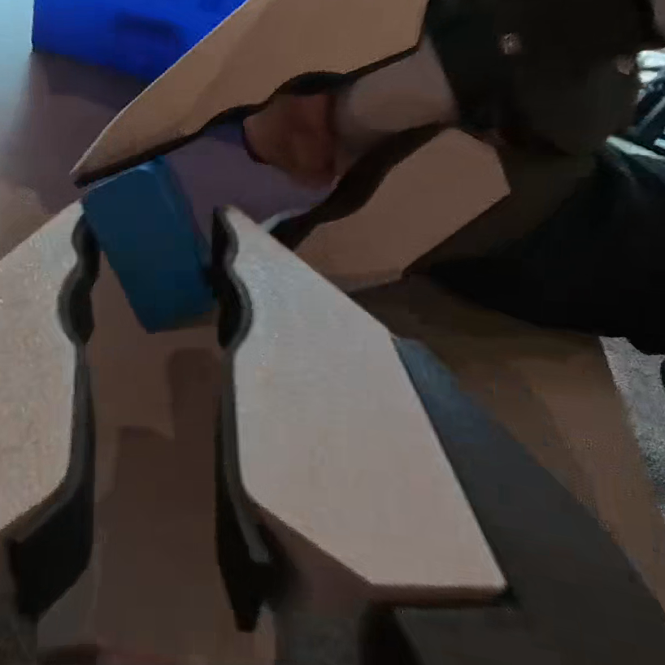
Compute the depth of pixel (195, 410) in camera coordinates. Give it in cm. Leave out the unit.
22.5
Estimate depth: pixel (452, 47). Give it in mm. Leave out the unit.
182
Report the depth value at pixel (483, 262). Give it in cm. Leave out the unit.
33.8
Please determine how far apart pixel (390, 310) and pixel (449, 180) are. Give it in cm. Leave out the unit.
14.0
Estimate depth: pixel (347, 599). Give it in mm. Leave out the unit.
69
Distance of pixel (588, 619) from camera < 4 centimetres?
no
